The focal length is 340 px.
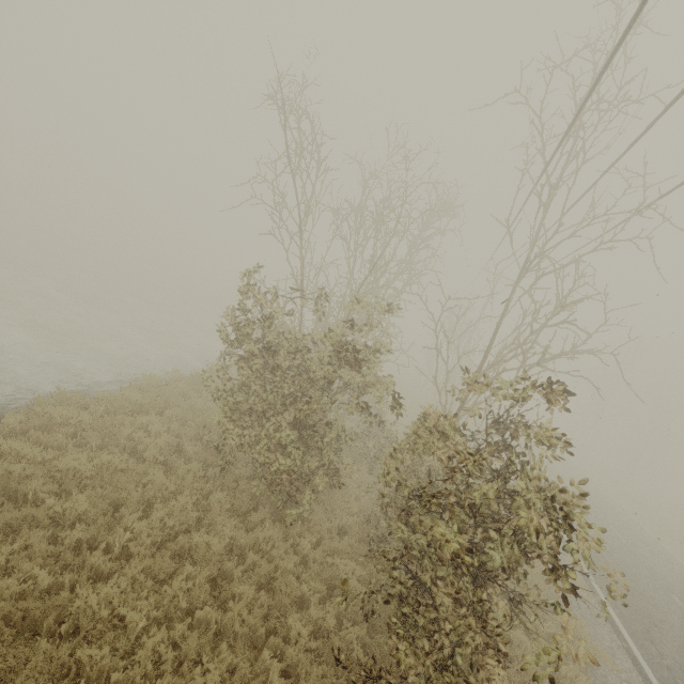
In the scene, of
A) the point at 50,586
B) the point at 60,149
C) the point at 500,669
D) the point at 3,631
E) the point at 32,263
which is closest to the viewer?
the point at 500,669

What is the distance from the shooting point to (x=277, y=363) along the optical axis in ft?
25.0

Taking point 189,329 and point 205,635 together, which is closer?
point 205,635

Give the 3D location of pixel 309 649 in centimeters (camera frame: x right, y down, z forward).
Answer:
(-57, 533, 594)

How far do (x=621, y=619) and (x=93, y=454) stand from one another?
1517 centimetres

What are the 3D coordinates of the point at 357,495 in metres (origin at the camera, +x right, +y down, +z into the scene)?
(0.49, 4.86, 10.83)

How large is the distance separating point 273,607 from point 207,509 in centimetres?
268

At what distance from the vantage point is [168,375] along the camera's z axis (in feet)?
43.2

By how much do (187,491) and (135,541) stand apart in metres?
1.17

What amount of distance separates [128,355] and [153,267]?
32114 mm

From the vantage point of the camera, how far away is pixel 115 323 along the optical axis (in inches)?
742

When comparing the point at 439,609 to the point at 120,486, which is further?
the point at 120,486

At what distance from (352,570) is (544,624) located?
198 inches

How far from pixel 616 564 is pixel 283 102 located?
1986 cm

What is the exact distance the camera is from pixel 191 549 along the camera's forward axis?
679cm

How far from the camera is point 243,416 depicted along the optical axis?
8391mm

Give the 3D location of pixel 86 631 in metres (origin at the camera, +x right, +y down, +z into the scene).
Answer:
(-3.59, 4.05, 4.80)

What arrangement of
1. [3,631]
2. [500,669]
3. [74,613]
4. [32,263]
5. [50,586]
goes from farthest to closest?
1. [32,263]
2. [50,586]
3. [74,613]
4. [3,631]
5. [500,669]

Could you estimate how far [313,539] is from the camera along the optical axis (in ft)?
26.5

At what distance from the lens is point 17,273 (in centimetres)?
2023

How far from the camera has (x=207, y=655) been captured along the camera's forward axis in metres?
5.01

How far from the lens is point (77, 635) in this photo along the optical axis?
189 inches
